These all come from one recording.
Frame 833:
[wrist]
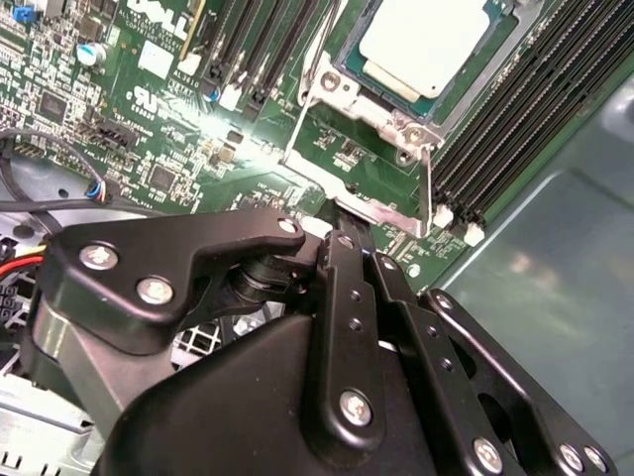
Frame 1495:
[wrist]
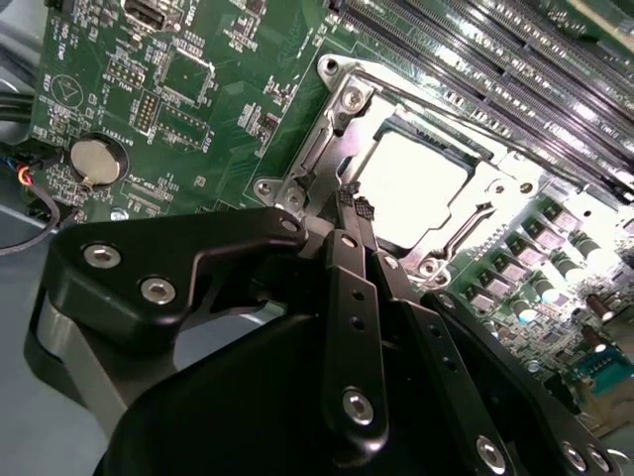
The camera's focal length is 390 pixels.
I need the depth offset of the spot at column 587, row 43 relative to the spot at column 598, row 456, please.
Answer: 1.9 inches
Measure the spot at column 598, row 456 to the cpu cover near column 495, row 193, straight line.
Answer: 4.0 inches
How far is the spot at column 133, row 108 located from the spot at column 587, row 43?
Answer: 6.5 inches
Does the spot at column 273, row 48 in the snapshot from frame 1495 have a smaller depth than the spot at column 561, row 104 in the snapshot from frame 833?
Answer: yes
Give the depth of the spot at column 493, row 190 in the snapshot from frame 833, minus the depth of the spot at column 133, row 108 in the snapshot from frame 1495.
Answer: 1.8 inches
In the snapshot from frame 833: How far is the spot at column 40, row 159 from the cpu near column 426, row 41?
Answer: 8.2 inches
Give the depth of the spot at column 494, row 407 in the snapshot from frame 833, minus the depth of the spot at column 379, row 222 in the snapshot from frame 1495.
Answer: -2.5 inches
